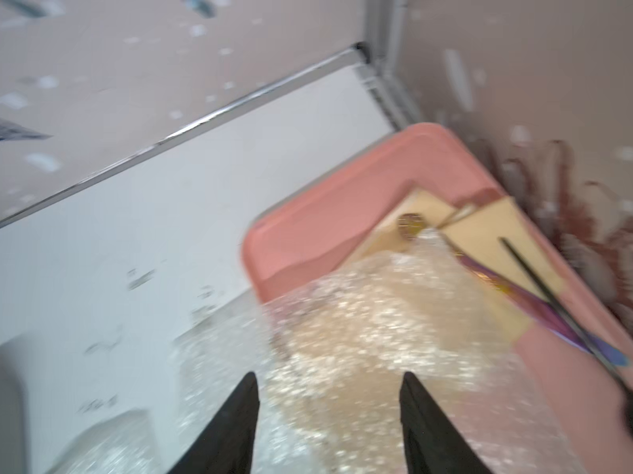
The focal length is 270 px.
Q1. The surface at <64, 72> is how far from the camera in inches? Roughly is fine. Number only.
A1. 11

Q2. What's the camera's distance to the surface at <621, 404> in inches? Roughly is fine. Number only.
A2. 8

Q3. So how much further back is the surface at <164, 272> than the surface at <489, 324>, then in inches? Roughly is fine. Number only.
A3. 3

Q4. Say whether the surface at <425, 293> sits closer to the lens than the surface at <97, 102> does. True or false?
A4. true

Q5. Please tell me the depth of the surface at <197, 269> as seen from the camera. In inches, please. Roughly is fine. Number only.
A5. 12

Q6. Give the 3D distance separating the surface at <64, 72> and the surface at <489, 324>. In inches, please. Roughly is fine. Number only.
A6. 19

